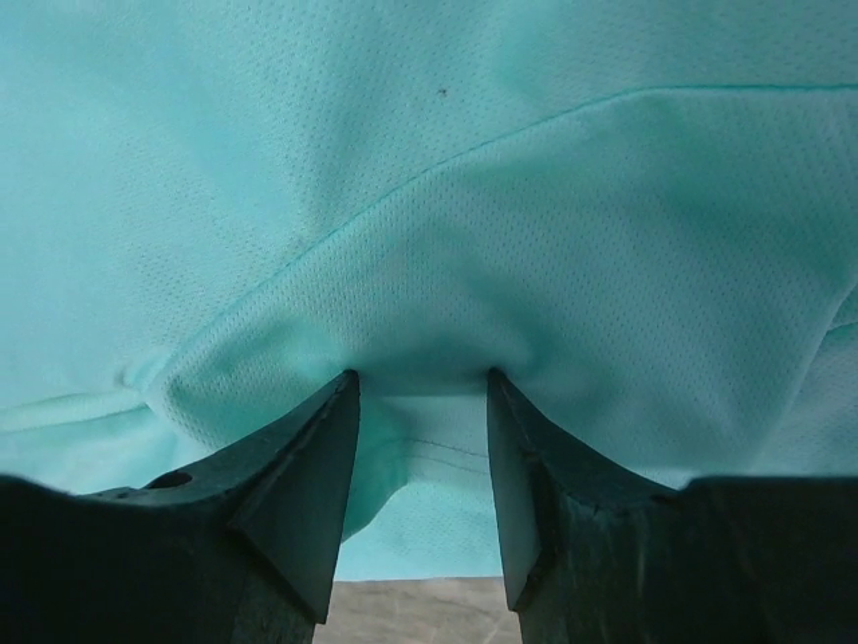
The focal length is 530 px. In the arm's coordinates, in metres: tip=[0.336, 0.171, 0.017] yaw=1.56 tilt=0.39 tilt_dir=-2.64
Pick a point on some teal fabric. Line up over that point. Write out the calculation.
Teal fabric: pixel (429, 161)
Where the gripper would land: (423, 378)
Gap right in the picture ≈ 0.002 m
Gap up in the picture ≈ 0.061 m
Picture right, in the arm's axes = (cos(yaw), sin(yaw)) = (cos(1.56), sin(1.56)) = (0.011, 1.000)
Picture up, in the arm's axes = (-sin(yaw), cos(yaw)) = (-1.000, 0.011)
Move = gap right * picture right + gap up * picture up = 0.002 * (0.011, 1.000) + 0.061 * (-1.000, 0.011) = (-0.061, 0.003) m
Target = tip + move = (0.336, 0.171) + (-0.061, 0.003) = (0.275, 0.174) m
Length of the move = sqrt((-0.061)^2 + 0.003^2) = 0.061 m
Lined up to begin with (within 0.02 m)? 0.061 >= 0.02, so no
